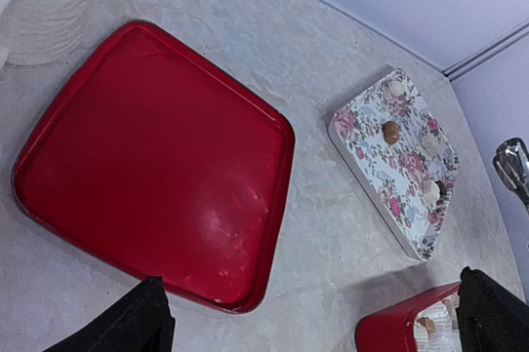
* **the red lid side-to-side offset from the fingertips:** Left by 0.109 m.
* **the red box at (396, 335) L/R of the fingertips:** Right.
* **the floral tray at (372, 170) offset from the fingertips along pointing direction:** 0.279 m.
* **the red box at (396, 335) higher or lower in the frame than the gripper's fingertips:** Lower.
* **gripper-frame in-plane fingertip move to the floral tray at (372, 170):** Right by 0.075 m and down by 0.138 m.
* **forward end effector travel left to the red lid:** 0.126 m.
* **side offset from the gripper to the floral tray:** Right by 0.075 m.
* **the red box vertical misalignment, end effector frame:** Down by 0.176 m.
